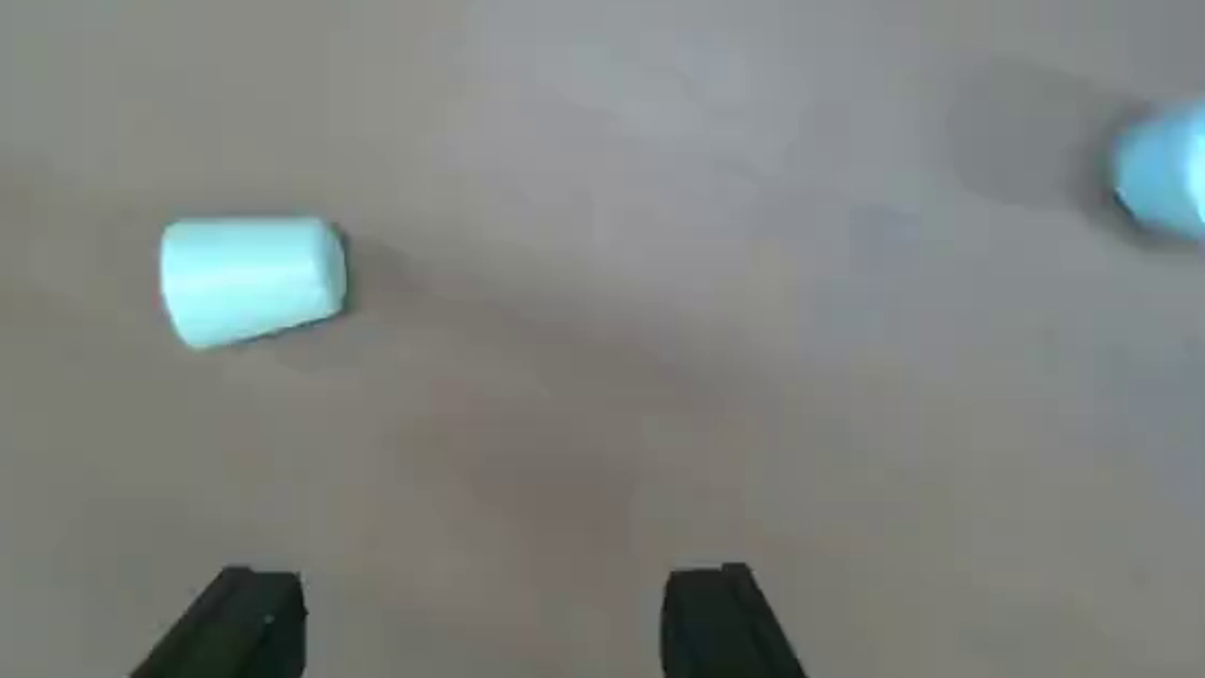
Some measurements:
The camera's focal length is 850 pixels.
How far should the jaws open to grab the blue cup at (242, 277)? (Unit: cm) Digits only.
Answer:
7
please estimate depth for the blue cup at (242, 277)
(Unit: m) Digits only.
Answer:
0.46
